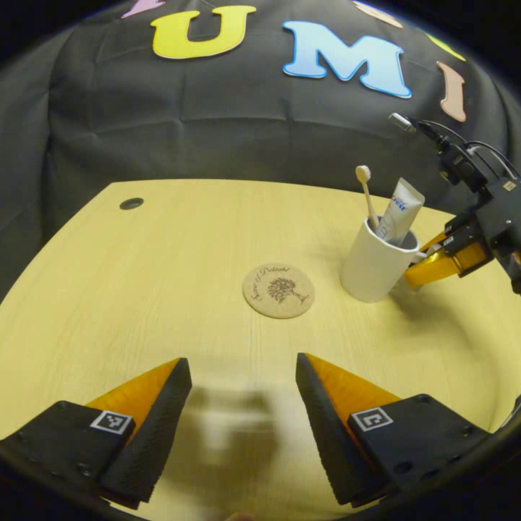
Next, the distance between the white cup at (375, 265) and the round coaster at (276, 284). I need it in cm. Format: JSON
Answer:
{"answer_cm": 13.4}
Please work out how wide the round coaster is. I need it in cm. Format: JSON
Answer:
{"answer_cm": 9.6}
